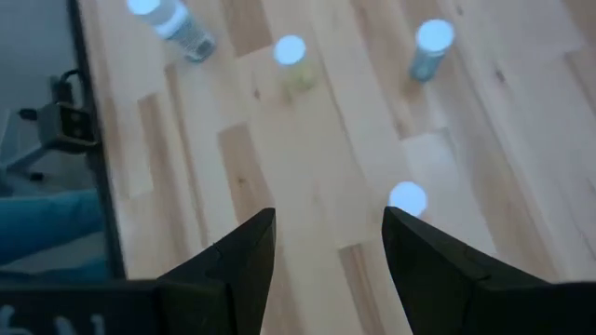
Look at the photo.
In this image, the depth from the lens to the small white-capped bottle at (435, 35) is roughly 23.2 centimetres.
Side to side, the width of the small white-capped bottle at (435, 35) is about 2.4 centimetres.
